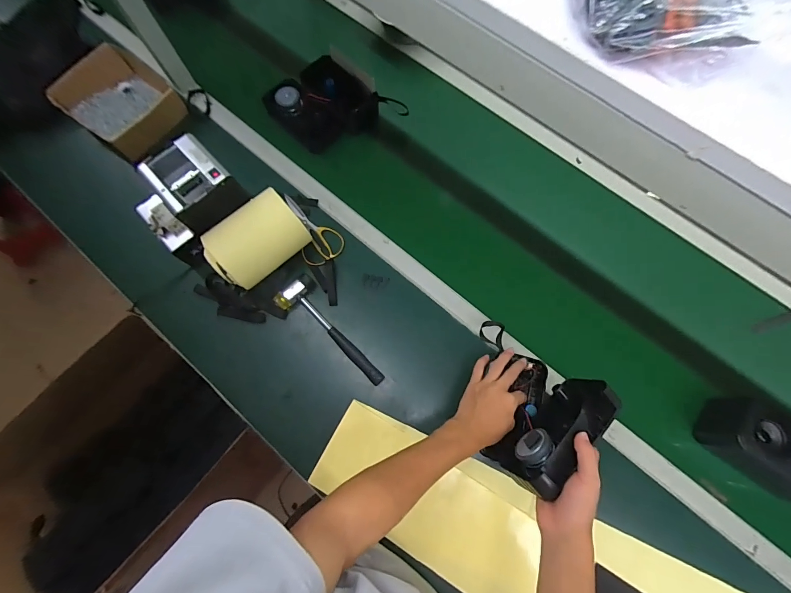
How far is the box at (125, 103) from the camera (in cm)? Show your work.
Edge pixels: (73, 65), (169, 138)
Physical size across the line of sight ≈ 25.9 cm
Size in pixels = sqrt((169 - 73)^2 + (138 - 65)^2) = 121 px
Focal length ≈ 350 px
Depth = focal length * physical size / size in pixels = 350 * 25.9 / 121 = 74.9 cm
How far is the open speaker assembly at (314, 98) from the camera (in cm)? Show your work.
Edge pixels: (285, 130), (362, 80)
Physical size across the line of sight ≈ 19.9 cm
Size in pixels = sqrt((362 - 285)^2 + (130 - 80)^2) = 92 px
Depth = focal length * physical size / size in pixels = 350 * 19.9 / 92 = 75.7 cm
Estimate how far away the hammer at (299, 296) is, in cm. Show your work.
Edge pixels: (279, 291), (384, 377)
Physical size across the line of sight ≈ 25.6 cm
Size in pixels = sqrt((384 - 279)^2 + (377 - 291)^2) = 136 px
Depth = focal length * physical size / size in pixels = 350 * 25.6 / 136 = 65.9 cm
